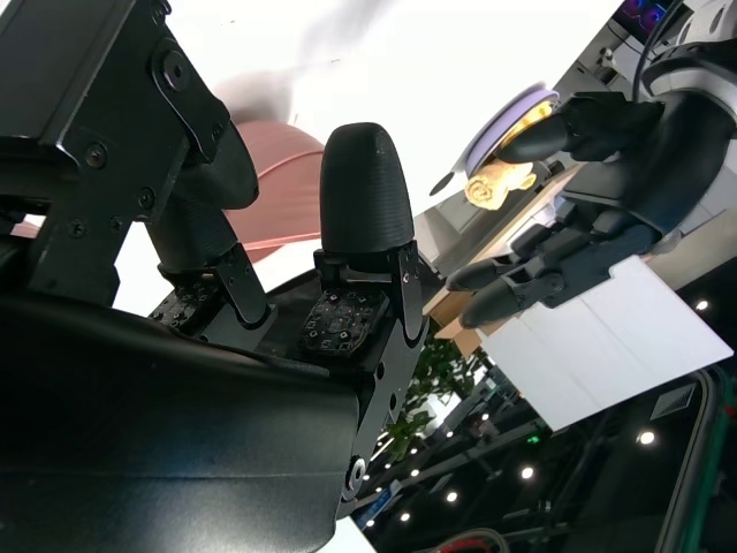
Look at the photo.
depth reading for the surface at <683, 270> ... 308.0 centimeters.
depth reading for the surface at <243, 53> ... 25.3 centimeters.
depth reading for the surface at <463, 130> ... 66.1 centimeters.
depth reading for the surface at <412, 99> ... 45.8 centimeters.
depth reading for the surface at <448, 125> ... 59.8 centimeters.
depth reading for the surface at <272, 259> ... 53.5 centimeters.
